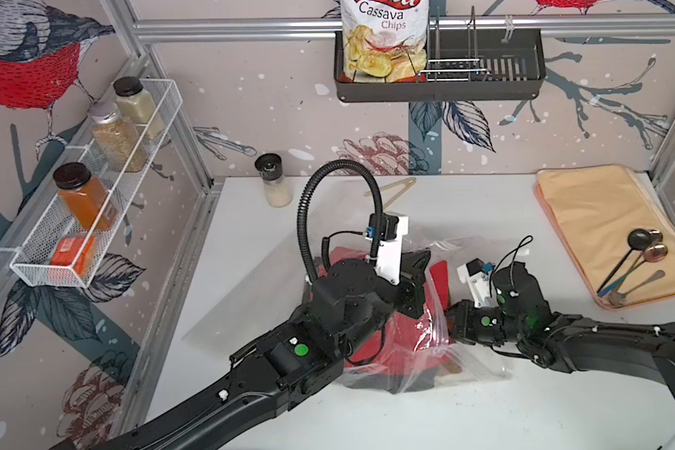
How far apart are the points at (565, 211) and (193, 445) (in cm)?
95.0
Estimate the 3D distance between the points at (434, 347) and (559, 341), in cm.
19.3
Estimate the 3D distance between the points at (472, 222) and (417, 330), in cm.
46.7
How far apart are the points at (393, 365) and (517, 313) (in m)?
0.238
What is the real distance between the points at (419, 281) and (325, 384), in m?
0.170
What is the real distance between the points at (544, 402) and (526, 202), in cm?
48.9
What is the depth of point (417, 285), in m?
0.617
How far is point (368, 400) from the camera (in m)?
0.872
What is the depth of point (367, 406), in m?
0.866
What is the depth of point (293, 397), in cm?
51.9
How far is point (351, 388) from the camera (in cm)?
85.5
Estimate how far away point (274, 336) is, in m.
0.548
